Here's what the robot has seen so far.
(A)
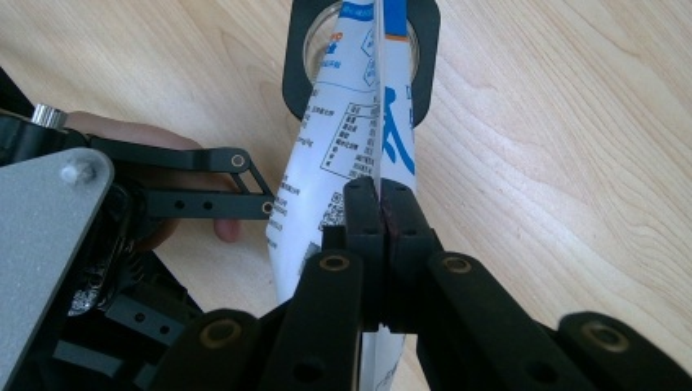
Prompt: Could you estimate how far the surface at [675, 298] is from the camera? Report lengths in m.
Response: about 0.259 m

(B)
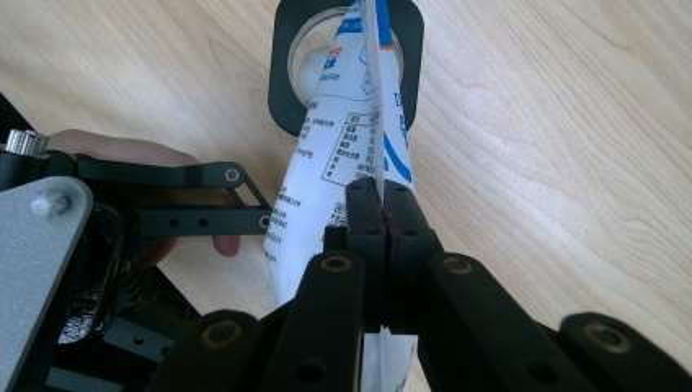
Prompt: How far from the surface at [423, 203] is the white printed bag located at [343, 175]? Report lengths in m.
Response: about 0.151 m

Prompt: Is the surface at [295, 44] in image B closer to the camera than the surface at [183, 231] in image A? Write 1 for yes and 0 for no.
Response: 1

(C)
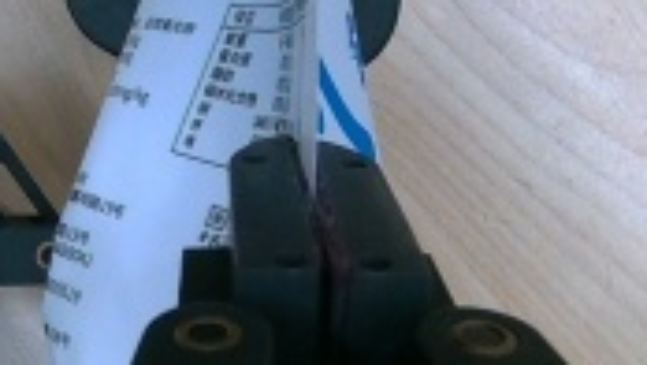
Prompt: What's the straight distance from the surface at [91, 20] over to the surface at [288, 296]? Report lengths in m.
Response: about 0.112 m

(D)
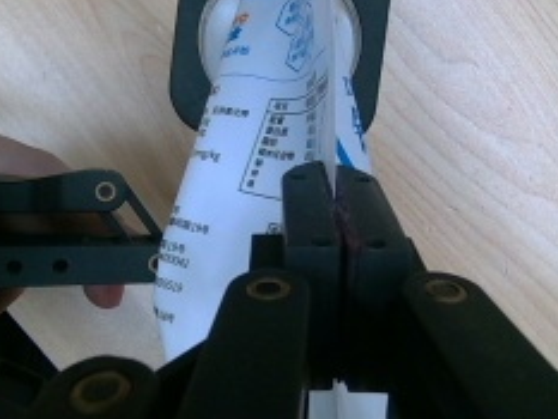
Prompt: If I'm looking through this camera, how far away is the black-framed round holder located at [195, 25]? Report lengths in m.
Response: about 0.178 m

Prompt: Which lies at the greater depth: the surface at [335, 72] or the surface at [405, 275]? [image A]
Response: the surface at [335, 72]

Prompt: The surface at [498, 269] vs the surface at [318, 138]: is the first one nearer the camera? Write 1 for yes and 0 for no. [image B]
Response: 0

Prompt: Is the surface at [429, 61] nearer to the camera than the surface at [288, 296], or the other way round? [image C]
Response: the surface at [288, 296]

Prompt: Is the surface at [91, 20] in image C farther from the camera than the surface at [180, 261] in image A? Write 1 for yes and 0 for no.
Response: 0

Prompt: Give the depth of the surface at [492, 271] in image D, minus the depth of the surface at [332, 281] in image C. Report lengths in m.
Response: 0.190 m

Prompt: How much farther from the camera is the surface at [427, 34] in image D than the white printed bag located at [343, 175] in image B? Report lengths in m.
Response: 0.138 m

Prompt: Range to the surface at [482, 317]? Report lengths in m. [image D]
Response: about 0.068 m

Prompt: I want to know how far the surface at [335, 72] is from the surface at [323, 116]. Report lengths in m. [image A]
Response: about 0.018 m

